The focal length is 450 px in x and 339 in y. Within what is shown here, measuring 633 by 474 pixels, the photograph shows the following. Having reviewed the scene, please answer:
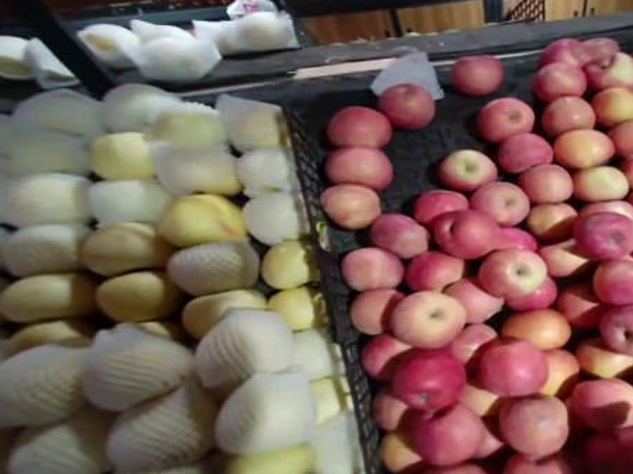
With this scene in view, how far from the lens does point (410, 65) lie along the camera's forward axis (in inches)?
26.05

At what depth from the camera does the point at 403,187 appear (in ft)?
2.04

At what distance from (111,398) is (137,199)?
288 mm

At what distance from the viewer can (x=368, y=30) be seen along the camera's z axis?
264.2 cm

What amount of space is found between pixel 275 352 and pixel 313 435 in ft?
0.39

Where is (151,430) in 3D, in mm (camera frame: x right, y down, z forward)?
(-137, 232, 485)

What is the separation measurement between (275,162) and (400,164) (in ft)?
0.53

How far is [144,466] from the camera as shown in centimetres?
47.7

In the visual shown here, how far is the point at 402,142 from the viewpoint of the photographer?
62.1 cm

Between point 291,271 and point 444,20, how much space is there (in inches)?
117.17

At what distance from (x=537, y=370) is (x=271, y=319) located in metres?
0.29

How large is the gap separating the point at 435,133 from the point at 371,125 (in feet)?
0.35

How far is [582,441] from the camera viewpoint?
0.40m

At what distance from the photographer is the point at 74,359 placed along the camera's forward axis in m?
0.53

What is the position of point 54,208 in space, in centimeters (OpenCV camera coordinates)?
(-27.4, -4.2, 65.4)

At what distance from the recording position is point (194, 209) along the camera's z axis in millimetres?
597

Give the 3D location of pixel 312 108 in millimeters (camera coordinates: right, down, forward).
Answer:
(-1, -253, 713)

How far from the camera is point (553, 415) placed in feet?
1.28
